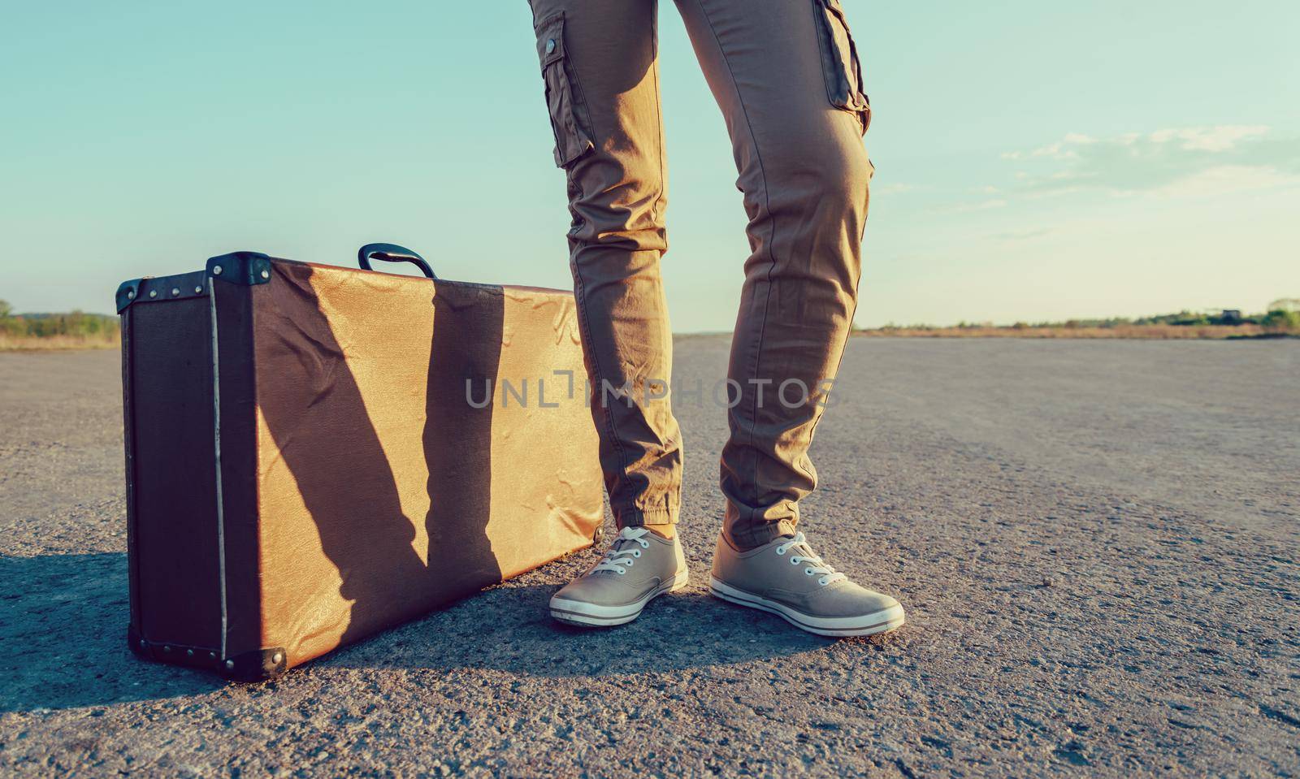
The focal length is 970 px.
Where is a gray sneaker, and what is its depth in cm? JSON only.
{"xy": [799, 588], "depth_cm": 109.6}
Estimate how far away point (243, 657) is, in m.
0.948
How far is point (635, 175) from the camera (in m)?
1.156
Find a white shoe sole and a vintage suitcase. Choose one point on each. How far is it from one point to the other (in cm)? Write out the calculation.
White shoe sole: pixel (810, 621), depth: about 106.7 cm
Vintage suitcase: pixel (340, 452), depth: about 103.1 cm
Offset across the image: about 54.1 cm
Depth offset = 106.7 - 103.1 = 3.6 cm
Total distance = sqrt(offset across the image^2 + depth offset^2) = sqrt(54.1^2 + 3.6^2) = 54.2 cm
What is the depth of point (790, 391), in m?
1.104
